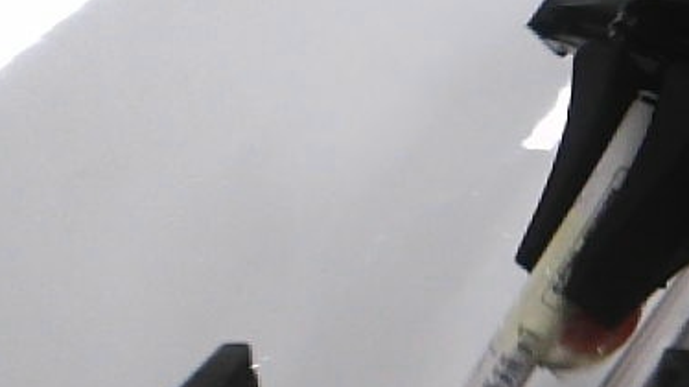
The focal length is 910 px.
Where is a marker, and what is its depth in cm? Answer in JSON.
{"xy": [540, 316], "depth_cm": 24.1}
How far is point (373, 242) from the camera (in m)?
0.432
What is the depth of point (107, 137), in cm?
40.6
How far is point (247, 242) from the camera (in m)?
0.410
